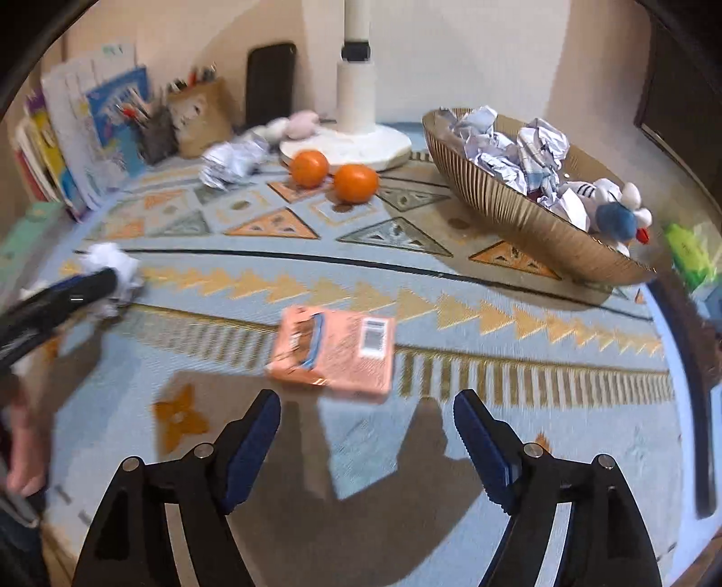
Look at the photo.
<question>I'm curious how long the orange carton is.
A) 5.6 centimeters
B) 1.8 centimeters
C) 9.8 centimeters
D) 3.2 centimeters</question>
<answer>A</answer>
<question>The orange carton is how far from the camera?
A) 12.7 centimeters
B) 56.8 centimeters
C) 26.9 centimeters</question>
<answer>A</answer>
<question>Measure the straight-line distance from the ribbed gold bowl at 550,239 to the orange carton at 344,351.
A) 13.4 centimeters
B) 21.7 centimeters
C) 35.1 centimeters
D) 8.3 centimeters</question>
<answer>A</answer>
